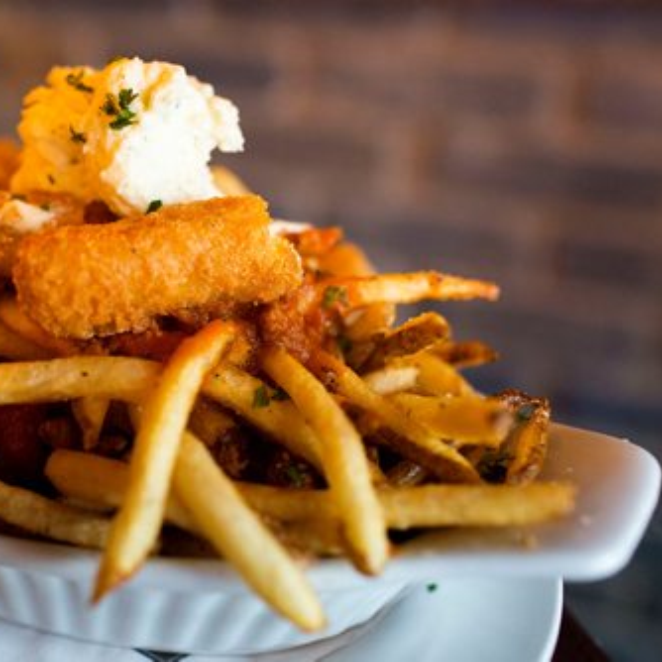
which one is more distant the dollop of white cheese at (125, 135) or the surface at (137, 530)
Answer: The dollop of white cheese at (125, 135)
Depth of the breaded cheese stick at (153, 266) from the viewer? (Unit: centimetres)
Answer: 37 cm
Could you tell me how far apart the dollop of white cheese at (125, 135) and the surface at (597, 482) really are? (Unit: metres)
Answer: 0.14 m
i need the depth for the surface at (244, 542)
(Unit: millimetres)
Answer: 330 mm
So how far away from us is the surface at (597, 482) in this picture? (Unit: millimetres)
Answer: 361 mm
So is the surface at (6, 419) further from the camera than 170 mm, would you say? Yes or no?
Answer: Yes
